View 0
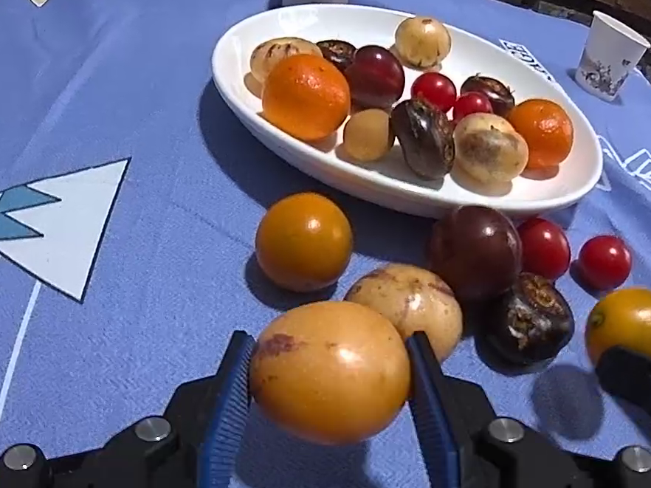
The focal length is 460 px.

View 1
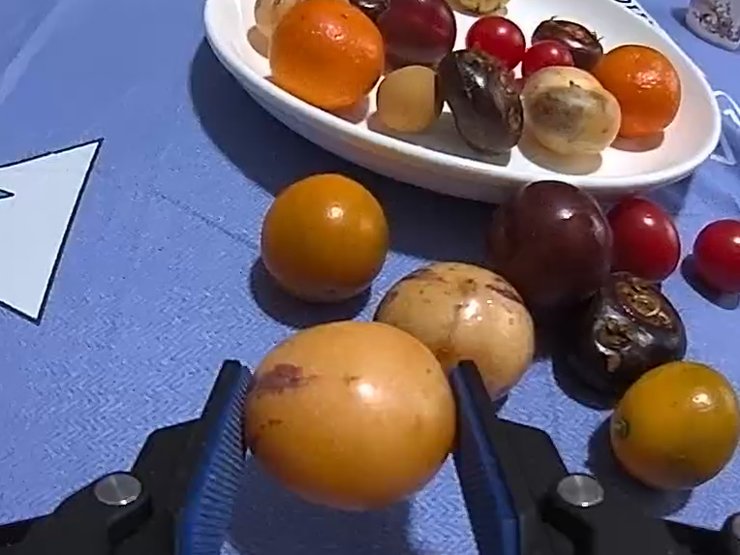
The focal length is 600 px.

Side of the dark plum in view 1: right.
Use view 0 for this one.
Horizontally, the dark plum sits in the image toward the right.
